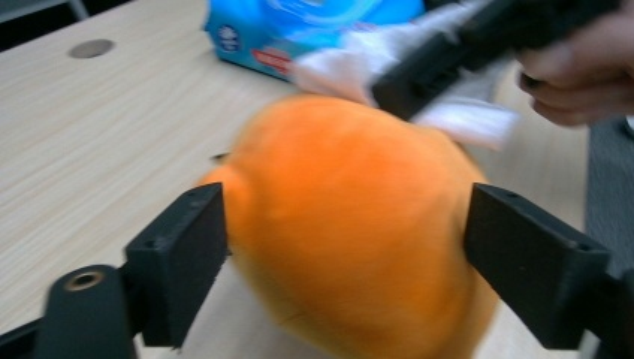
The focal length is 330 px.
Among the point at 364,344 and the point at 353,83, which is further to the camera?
the point at 353,83

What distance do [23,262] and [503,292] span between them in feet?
0.85

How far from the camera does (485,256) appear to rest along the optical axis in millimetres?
89

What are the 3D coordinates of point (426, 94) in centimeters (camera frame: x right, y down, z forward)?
(4.4, -3.4, 13.1)

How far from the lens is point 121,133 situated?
280 millimetres

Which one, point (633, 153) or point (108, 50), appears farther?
point (633, 153)

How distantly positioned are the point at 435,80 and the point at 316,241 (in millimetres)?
81

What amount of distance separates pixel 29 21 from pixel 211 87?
2.01 metres

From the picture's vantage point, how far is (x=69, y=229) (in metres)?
0.22

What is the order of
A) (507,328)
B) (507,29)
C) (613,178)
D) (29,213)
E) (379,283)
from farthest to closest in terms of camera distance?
(613,178) → (29,213) → (507,328) → (507,29) → (379,283)

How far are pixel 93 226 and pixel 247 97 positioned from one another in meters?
0.17

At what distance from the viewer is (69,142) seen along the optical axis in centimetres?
27.3

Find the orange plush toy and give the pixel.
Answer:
[352, 247]

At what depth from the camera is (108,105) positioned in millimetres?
307

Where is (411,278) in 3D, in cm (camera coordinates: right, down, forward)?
(3.1, 3.2, 10.5)

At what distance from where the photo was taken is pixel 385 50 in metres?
0.13

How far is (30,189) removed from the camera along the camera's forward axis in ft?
0.79

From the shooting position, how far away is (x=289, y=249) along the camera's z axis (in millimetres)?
107
